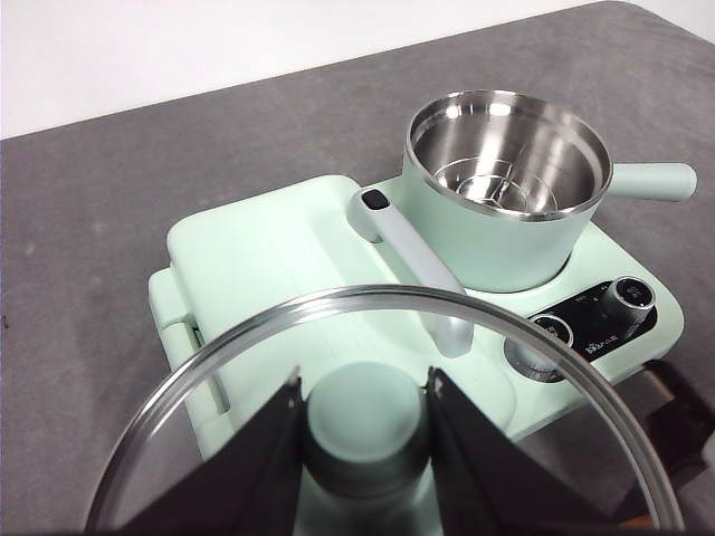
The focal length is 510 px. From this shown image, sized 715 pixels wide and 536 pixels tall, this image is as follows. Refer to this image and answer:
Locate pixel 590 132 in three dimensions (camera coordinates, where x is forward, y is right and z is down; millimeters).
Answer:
(417, 183, -112)

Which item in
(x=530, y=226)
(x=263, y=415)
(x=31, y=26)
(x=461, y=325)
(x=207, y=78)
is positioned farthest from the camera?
(x=207, y=78)

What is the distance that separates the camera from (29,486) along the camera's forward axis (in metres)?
0.35

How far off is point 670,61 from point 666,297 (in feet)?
1.85

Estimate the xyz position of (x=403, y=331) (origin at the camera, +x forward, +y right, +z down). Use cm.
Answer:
(34.0, 2.6, 4.2)

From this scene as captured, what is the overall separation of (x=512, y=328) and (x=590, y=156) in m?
0.29

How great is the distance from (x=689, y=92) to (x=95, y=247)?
0.80 metres

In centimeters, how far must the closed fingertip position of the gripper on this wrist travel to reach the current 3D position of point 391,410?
1.0

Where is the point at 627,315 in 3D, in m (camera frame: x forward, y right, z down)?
(0.383, 0.196, 0.035)

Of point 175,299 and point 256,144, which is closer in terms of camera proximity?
point 175,299

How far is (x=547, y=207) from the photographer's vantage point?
0.44 metres

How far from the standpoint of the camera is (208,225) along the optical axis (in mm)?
397

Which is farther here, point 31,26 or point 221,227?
point 31,26

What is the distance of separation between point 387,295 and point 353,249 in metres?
0.20

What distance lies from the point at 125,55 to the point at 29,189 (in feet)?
0.62

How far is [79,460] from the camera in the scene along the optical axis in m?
0.36

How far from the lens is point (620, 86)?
73.5 cm

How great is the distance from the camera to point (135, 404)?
389 mm

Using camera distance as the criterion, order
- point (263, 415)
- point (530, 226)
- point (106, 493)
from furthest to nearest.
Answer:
1. point (530, 226)
2. point (106, 493)
3. point (263, 415)

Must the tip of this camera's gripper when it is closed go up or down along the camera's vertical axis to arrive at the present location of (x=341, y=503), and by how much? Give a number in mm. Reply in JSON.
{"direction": "down", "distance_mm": 21}

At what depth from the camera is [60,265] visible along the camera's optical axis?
47.4 cm

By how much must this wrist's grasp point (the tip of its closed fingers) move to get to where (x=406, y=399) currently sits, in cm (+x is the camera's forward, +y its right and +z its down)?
(-0.6, 0.8, 0.1)

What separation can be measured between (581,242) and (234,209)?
0.30 meters

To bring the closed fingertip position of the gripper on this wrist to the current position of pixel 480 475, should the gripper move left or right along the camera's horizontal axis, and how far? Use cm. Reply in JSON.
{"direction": "right", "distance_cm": 1.7}

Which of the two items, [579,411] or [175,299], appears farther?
[579,411]

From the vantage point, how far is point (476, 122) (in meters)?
0.44

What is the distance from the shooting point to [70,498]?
1.126 feet
